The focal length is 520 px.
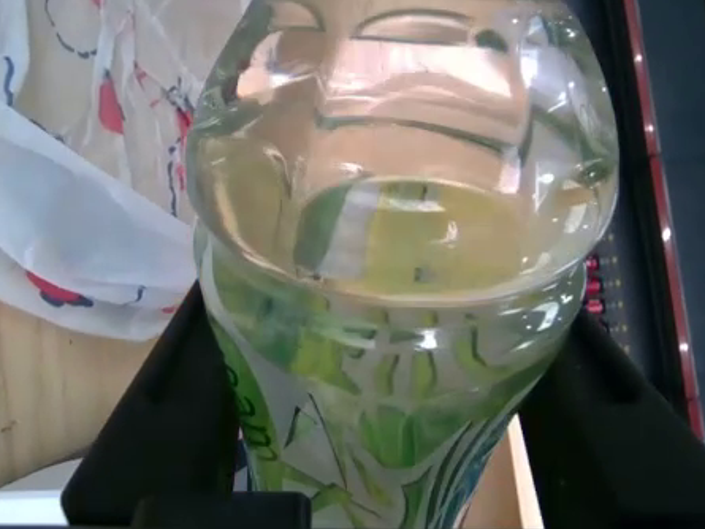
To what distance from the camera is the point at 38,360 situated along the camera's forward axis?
186 mm

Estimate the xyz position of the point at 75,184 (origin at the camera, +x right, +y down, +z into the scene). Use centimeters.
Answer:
(-9.0, -2.6, 16.7)

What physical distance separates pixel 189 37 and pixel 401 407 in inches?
12.43

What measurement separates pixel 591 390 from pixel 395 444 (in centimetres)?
3.2

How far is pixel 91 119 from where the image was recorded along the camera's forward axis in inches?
9.12

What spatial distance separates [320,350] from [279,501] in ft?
0.066

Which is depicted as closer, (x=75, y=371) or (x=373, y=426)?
(x=373, y=426)

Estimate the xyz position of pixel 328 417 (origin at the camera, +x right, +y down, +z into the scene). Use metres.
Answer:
(-0.004, 0.023, 0.079)

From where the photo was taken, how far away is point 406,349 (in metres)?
0.073

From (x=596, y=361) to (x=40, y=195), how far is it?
160 mm

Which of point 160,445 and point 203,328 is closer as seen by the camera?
point 160,445

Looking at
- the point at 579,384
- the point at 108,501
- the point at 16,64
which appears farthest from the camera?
the point at 16,64

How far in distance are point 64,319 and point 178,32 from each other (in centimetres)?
20.5

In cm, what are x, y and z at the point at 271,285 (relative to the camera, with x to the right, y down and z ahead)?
(-1.1, 0.3, 7.4)

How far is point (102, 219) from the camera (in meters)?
0.179

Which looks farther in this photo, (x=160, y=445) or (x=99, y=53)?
(x=99, y=53)

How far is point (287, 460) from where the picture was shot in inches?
3.53

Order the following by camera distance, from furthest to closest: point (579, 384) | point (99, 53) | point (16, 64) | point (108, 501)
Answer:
point (99, 53)
point (16, 64)
point (579, 384)
point (108, 501)

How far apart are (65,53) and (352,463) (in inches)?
8.78

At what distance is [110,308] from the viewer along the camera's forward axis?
200mm

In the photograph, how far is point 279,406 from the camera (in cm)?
8.0

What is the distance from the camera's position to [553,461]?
0.086m

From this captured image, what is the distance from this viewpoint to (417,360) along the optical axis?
0.073 m
